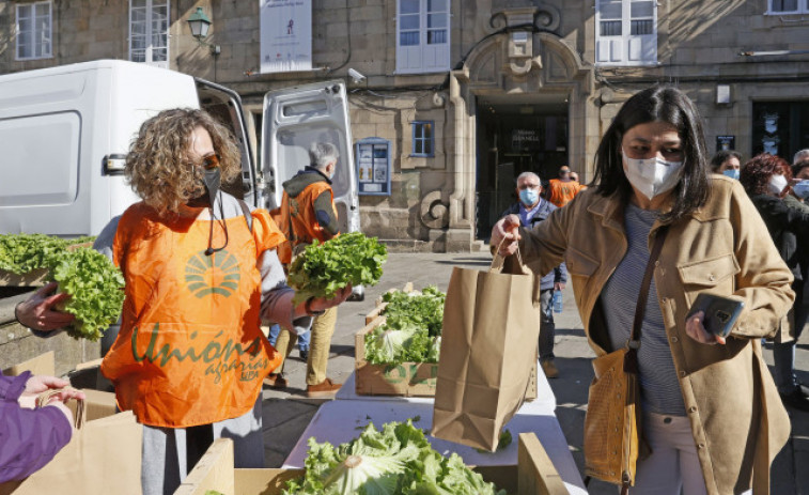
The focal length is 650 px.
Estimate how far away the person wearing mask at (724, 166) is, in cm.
567.2
